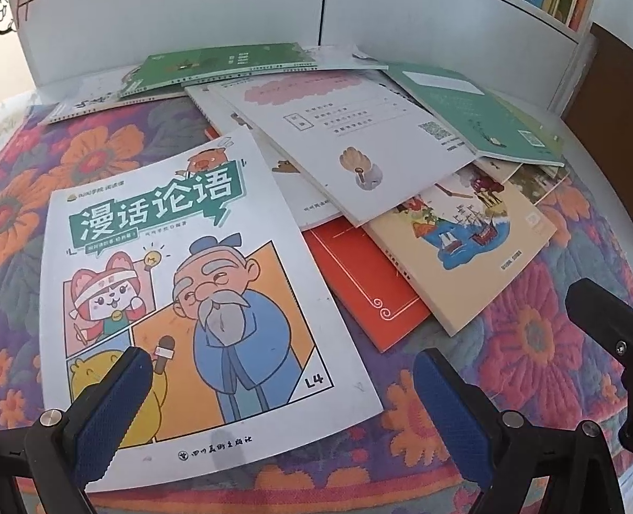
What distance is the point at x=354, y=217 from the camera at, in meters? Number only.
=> 0.194
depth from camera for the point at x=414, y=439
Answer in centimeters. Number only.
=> 14.4
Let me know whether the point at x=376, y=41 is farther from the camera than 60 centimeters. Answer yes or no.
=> No
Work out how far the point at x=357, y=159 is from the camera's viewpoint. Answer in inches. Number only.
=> 8.8
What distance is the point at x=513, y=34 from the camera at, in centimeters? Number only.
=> 36.7
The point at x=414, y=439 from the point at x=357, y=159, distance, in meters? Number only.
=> 0.185
